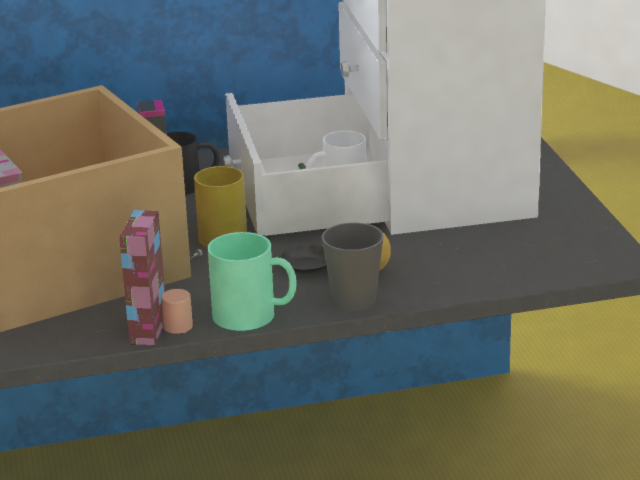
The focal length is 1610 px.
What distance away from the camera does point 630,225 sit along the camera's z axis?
3951mm

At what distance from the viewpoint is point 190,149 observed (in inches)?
107.78

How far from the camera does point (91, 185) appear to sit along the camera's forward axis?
234.9cm

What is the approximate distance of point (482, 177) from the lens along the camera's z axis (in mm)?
2597

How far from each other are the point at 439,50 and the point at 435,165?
0.194 m

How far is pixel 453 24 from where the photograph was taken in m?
2.469

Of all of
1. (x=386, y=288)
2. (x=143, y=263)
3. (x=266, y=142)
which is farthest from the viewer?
(x=266, y=142)

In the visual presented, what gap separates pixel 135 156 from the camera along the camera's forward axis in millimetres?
2376

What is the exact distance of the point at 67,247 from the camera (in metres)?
2.369

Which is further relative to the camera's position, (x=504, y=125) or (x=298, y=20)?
(x=298, y=20)

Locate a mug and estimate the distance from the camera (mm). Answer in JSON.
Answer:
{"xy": [219, 202], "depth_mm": 2544}

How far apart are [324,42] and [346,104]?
16.5 cm

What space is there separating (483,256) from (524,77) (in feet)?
0.946

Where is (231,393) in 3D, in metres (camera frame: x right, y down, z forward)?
(-0.177, 0.307, 3.226)

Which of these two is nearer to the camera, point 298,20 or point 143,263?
point 143,263

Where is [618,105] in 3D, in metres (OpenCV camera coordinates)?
(0.857, -0.386, 4.631)

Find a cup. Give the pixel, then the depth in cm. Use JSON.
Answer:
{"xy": [353, 264], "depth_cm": 234.3}

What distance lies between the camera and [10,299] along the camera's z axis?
2355 mm

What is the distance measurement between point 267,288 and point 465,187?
0.431m
